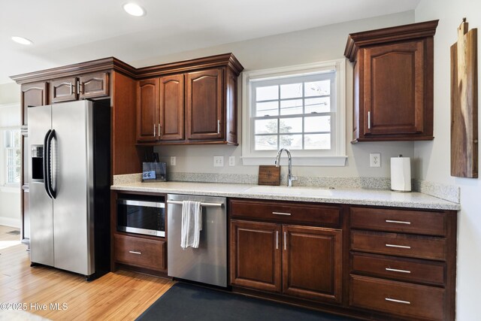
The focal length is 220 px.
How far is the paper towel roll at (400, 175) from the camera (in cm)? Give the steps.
Edges: (400, 155), (401, 191)
Real size ≈ 32.0 cm
Size in the image = √((401 - 400)² + (191 - 155)²) = 36 px
Depth = focal length × real size / size in the image = 220 × 32.0 / 36 = 195.6 cm
